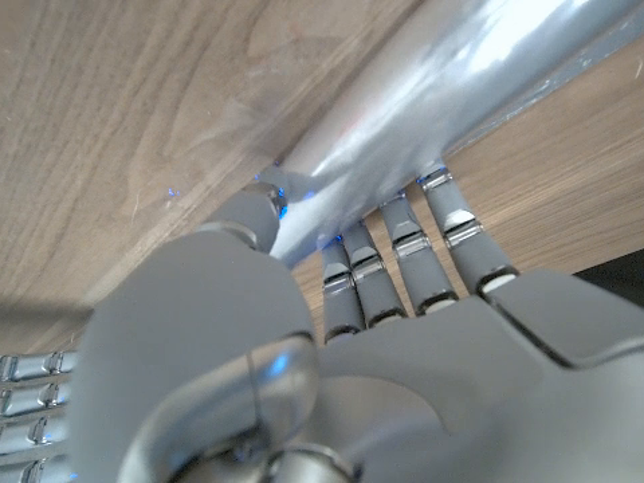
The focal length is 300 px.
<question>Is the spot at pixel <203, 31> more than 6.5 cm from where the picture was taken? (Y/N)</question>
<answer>Y</answer>
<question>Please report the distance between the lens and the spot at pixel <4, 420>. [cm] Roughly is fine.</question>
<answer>21</answer>
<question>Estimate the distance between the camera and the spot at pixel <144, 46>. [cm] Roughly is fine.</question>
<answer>13</answer>
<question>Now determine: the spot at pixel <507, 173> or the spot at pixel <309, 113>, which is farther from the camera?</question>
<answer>spot at pixel <507, 173></answer>
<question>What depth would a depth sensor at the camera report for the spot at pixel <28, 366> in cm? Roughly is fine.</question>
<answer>22</answer>
